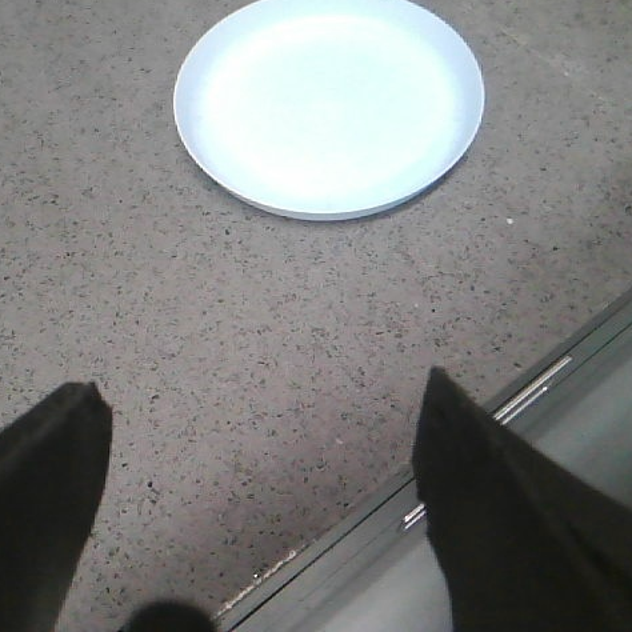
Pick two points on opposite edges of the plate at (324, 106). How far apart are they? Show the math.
Real span ≈ 18.3 cm
Edges: (174, 106), (483, 106)
Apparent span = 483 - 174 = 309 px
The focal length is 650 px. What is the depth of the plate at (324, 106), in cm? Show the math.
Depth = focal length · real span / apparent span = 650 · 18.3 / 309 = 38.5 cm
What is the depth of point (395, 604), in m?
0.270
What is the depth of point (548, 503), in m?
0.078
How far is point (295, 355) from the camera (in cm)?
33.0
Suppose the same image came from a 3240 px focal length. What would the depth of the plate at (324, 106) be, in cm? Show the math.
Depth = focal length · real span / apparent span = 3240 · 18.3 / 309 = 191.9 cm
